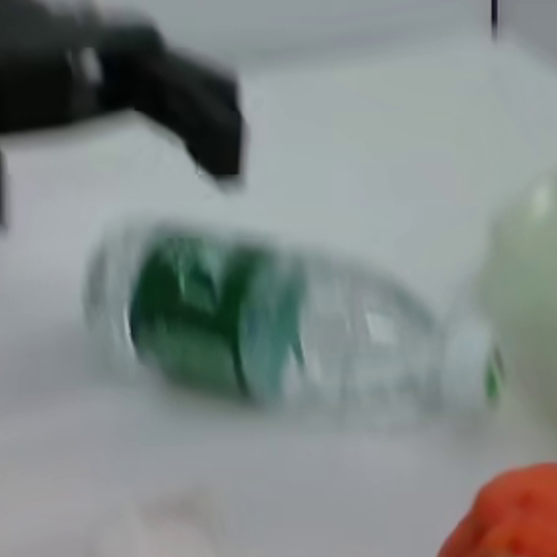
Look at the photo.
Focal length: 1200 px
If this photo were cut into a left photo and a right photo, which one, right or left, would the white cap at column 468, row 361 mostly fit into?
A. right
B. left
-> A. right
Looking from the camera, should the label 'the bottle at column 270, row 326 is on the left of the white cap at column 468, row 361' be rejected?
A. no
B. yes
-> A. no
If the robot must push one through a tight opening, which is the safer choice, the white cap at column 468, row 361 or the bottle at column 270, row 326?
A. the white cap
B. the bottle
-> A. the white cap
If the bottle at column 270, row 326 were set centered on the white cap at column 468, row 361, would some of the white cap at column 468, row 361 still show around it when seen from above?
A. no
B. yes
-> A. no
